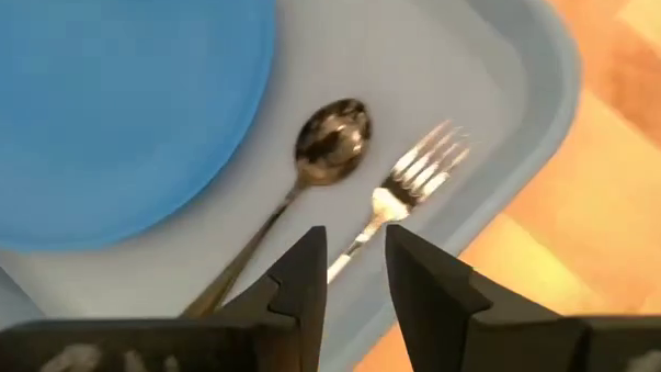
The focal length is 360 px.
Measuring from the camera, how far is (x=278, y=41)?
0.724 feet

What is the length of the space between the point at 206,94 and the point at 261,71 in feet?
0.122

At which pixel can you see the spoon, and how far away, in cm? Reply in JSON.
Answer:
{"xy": [329, 139], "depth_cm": 21.2}

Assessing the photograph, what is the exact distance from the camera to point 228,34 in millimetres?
213

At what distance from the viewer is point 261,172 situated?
217 mm

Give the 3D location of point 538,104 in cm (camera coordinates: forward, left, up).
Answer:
(21.5, -12.6, 4.9)

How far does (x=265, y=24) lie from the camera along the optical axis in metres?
0.206

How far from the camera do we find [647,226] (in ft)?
0.689

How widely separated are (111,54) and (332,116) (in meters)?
0.143

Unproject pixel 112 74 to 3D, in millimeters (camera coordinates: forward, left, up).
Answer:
(218, 135, 69)

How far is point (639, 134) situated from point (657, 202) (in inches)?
1.64

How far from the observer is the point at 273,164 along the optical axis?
217mm

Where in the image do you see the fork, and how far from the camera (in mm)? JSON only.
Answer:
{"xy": [423, 166], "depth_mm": 214}

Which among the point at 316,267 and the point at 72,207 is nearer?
the point at 316,267

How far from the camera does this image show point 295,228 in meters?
0.215

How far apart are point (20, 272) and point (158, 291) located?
0.284 feet

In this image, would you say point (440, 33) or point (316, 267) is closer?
point (316, 267)

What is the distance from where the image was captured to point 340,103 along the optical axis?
8.39 inches
